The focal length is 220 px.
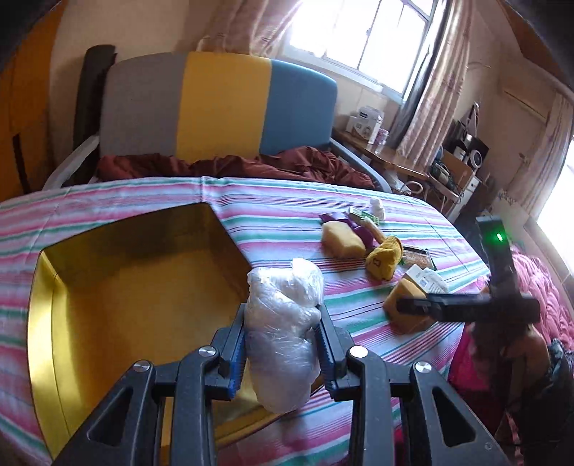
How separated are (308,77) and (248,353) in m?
1.14

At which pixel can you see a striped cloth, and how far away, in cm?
(287, 201), 46.8 cm

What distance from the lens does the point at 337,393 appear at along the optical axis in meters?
0.06

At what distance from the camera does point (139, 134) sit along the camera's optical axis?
71.6cm

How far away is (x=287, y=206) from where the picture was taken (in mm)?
452

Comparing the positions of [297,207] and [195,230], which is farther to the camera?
[297,207]

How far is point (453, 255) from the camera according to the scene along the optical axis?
1.735ft

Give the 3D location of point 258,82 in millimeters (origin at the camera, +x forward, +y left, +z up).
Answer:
(809, 118, 672)

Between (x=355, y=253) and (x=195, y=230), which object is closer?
(x=195, y=230)

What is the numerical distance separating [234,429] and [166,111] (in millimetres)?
1009

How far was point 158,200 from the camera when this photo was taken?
361mm

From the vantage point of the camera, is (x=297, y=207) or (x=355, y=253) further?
(x=297, y=207)

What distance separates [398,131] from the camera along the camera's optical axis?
1.52m

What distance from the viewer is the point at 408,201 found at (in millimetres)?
726

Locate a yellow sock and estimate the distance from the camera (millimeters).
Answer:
(382, 260), 336 millimeters

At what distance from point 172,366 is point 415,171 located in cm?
142.8

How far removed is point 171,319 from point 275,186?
374mm

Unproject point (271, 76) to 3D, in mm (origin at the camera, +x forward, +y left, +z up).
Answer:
(814, 64, 712)

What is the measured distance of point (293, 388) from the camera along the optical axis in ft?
0.29
